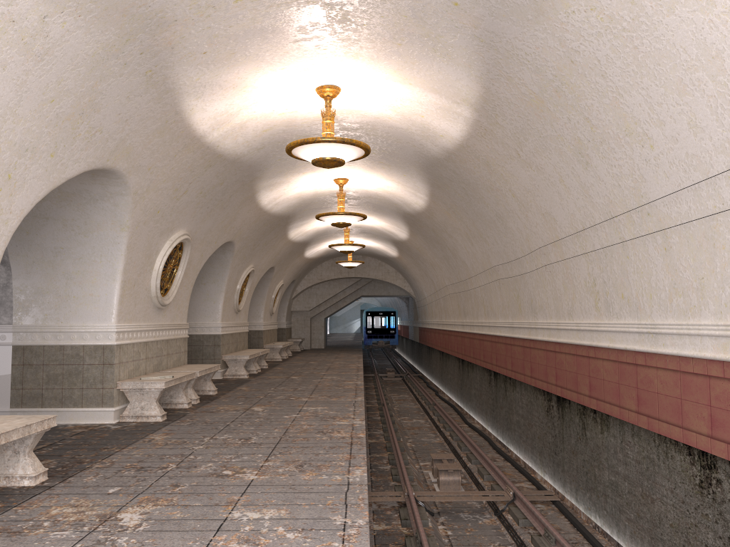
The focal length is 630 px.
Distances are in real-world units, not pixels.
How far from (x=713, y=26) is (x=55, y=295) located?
296 inches

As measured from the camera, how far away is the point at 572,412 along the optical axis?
7.77m

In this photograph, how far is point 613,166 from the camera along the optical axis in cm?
535

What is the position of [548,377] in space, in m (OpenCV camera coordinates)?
(2.45, 1.38, 8.43)

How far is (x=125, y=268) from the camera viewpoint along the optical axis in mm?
8027

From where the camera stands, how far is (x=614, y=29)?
13.7ft

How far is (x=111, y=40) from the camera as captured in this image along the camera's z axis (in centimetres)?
498

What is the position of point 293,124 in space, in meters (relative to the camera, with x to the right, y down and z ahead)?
(-0.98, -2.04, 8.65)

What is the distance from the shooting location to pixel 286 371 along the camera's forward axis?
15787mm

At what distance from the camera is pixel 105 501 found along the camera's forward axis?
175 inches

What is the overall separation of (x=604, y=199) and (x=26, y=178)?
16.6ft

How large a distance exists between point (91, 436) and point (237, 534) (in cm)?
392

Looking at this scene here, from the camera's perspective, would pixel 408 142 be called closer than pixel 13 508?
No

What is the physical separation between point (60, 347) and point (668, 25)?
7403 millimetres

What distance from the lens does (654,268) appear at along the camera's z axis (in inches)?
206

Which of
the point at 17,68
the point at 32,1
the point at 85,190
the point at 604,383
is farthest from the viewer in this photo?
the point at 85,190

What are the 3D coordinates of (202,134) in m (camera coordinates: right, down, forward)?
(-1.96, -1.67, 7.62)

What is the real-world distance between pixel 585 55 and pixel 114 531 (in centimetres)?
453

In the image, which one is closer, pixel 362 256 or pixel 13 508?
pixel 13 508

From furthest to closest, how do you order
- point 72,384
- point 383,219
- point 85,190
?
point 383,219 > point 72,384 > point 85,190

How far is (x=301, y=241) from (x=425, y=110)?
1152 centimetres

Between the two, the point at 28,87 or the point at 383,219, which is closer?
the point at 28,87

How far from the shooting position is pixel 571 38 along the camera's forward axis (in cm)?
461
